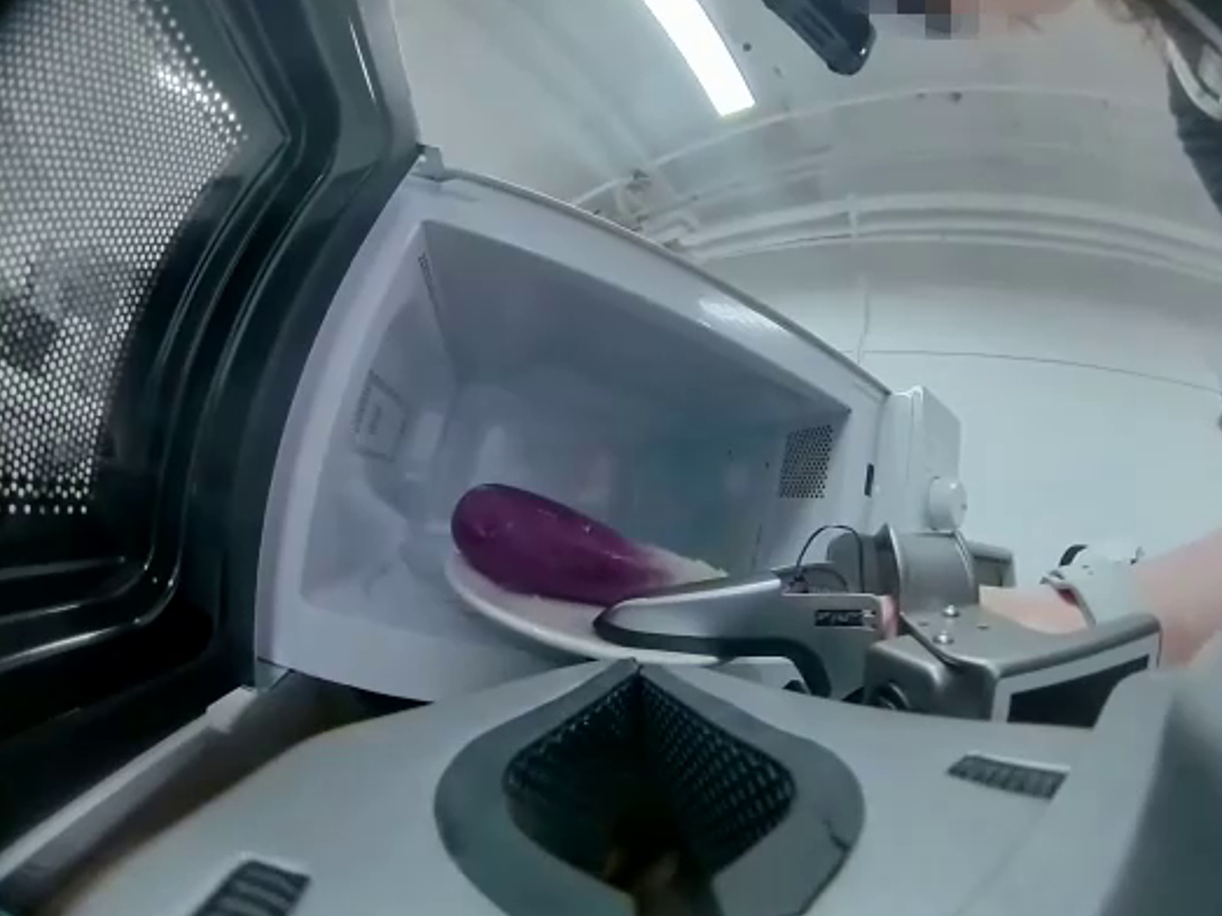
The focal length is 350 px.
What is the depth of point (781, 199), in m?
2.10
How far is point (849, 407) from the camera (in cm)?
22.4
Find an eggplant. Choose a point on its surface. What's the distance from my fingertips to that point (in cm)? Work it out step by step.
Where the fingertips would meet: pixel (674, 644), depth ≈ 11.0 cm
Eggplant: pixel (533, 545), depth ≈ 13.9 cm
Ahead = object depth - fingertip depth = 13.9 - 11.0 = 2.9 cm
Right of the fingertips ≈ -5.6 cm
Down from the fingertips ≈ -2.7 cm
Total distance = sqrt(ahead^2 + right^2 + down^2) = sqrt(2.9^2 + (-5.6)^2 + (-2.7)^2) = 6.9 cm
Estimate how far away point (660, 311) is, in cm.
17.1
